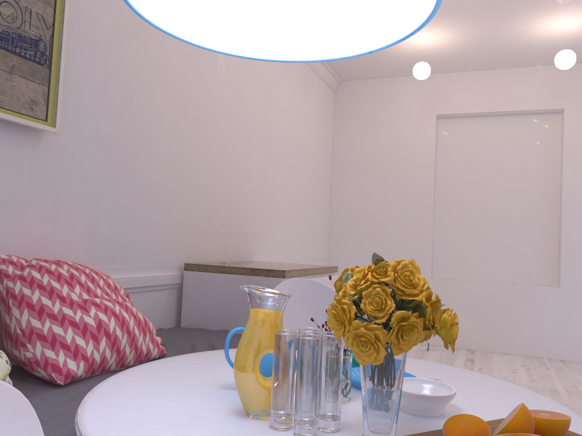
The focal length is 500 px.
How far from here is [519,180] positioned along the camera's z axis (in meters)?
5.25

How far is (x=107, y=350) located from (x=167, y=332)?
3.13 ft

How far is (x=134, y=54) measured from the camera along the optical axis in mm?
2615

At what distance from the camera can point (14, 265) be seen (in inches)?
71.9

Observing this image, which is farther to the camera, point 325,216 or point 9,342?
point 325,216

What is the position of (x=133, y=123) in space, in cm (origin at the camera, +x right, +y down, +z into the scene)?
(-82, -49, 262)

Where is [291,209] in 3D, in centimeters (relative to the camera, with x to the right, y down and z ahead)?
(0, -8, 472)

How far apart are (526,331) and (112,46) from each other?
4.55m

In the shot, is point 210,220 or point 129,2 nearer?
point 129,2

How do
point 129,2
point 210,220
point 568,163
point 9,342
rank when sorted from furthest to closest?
point 568,163
point 210,220
point 9,342
point 129,2

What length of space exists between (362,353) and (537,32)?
4.46 metres

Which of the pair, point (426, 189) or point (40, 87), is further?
point (426, 189)

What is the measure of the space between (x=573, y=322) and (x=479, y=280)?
0.94 metres

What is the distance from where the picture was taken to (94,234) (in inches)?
93.9

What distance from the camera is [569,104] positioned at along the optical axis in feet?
16.4

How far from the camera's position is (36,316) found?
1.71 m

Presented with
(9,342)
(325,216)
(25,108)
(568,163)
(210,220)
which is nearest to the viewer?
(9,342)

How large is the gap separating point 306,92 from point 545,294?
309 centimetres

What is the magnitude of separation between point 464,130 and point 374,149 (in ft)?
3.23

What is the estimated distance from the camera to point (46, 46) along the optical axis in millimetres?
2027

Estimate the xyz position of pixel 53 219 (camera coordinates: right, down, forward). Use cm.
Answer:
(-102, 1, 216)

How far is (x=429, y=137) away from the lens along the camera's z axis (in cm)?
549

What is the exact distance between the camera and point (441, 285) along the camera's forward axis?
17.5 ft
